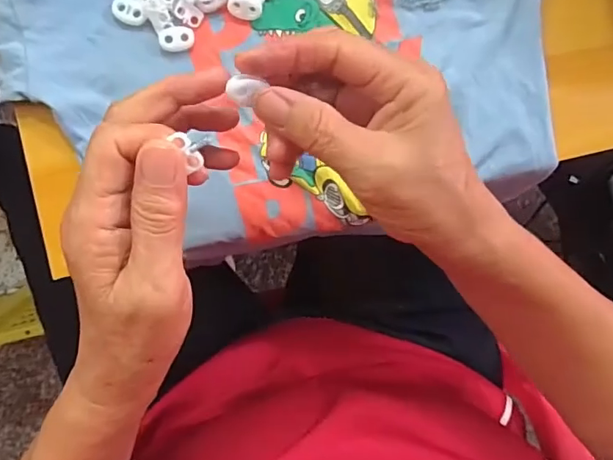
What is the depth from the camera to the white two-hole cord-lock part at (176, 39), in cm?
32.2
